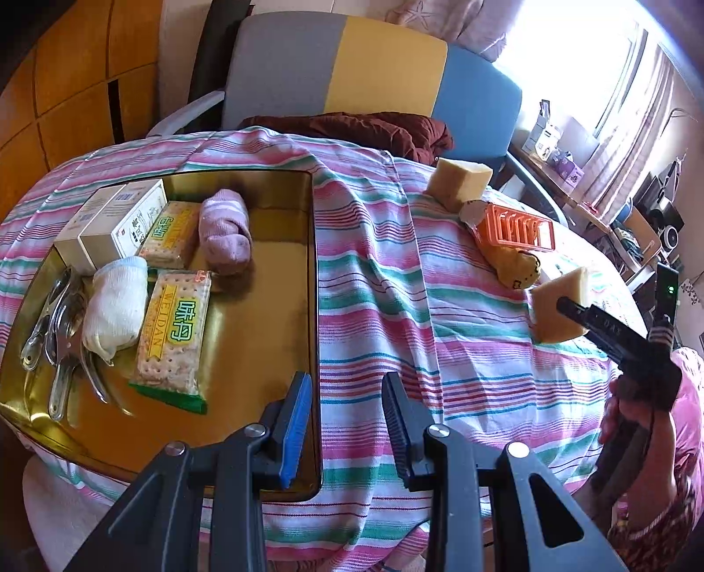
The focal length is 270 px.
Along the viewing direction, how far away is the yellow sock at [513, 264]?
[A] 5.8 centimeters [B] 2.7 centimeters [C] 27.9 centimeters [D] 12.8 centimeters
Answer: C
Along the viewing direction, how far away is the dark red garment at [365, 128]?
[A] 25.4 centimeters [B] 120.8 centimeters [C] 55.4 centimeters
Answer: C
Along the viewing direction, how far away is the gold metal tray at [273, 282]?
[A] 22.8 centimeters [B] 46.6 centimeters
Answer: A
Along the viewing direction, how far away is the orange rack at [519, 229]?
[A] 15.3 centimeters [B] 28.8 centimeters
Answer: B
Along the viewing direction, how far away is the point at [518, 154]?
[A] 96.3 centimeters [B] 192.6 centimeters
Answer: A
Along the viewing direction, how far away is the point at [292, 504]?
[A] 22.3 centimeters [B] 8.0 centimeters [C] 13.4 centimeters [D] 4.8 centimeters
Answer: C
